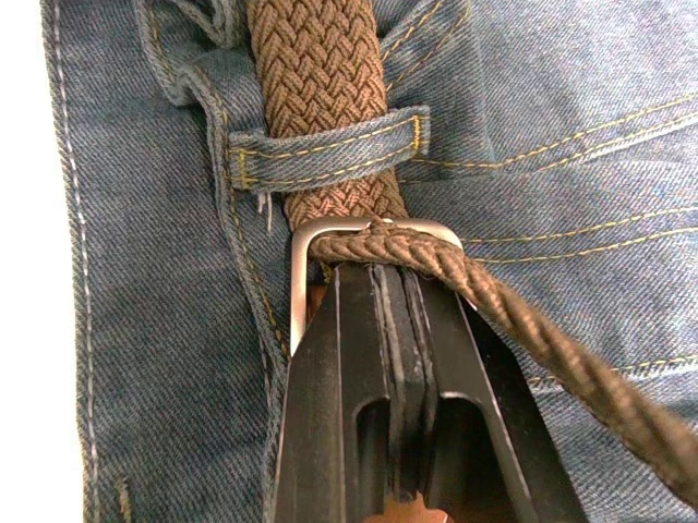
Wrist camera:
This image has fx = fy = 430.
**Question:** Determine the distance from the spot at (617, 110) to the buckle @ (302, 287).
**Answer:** The spot at (617, 110) and the buckle @ (302, 287) are 4.1 inches apart.

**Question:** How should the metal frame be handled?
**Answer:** Grip gently, avoid scratching it

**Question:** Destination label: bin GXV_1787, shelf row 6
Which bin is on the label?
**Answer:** Bin GXV_1787

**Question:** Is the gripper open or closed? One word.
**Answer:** Closed

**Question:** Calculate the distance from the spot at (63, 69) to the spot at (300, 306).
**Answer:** The straight-line distance between the spot at (63, 69) and the spot at (300, 306) is 3.5 inches.

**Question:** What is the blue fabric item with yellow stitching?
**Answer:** It is a pair of denim jeans.

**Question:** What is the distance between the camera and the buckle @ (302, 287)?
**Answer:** The buckle @ (302, 287) sits 3.4 inches from the camera.

